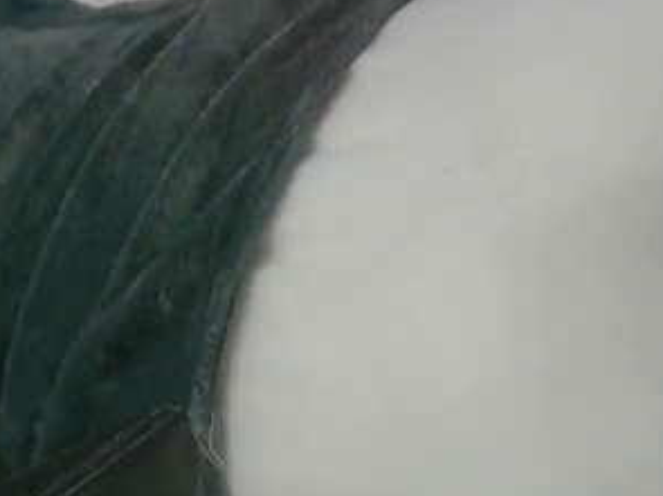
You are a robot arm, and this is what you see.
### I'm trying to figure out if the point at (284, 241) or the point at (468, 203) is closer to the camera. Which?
the point at (468, 203)

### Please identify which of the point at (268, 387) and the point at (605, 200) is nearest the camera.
the point at (605, 200)

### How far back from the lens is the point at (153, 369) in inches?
13.7 in

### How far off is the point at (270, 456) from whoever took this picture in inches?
12.4 in

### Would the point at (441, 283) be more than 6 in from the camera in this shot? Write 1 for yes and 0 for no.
1

